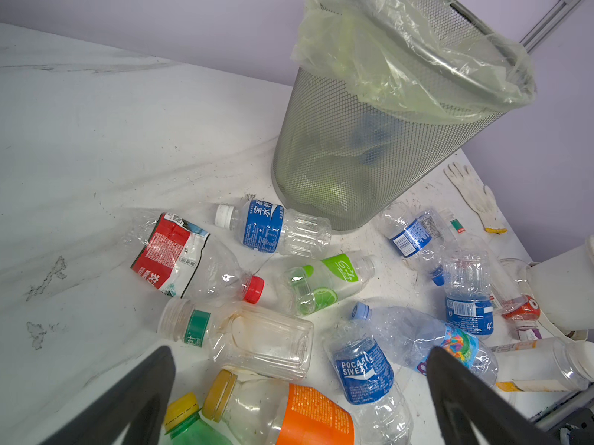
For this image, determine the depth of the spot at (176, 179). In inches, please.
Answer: 15.0 in
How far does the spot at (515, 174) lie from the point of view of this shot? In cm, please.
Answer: 70.9 cm
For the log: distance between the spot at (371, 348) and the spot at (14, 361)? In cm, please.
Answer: 35.3 cm
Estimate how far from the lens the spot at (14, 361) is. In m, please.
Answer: 0.238 m
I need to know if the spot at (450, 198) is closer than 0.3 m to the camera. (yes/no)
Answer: No
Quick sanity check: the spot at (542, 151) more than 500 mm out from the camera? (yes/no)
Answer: Yes
